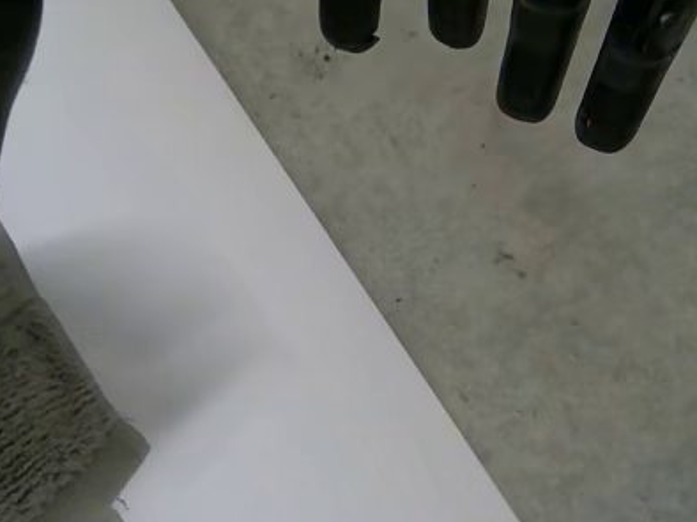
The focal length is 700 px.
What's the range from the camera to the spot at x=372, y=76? 0.530 metres
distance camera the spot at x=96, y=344 0.265 metres
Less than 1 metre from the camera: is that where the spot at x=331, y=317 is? yes
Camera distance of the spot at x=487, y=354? 0.553 metres
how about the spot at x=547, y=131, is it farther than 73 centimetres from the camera no
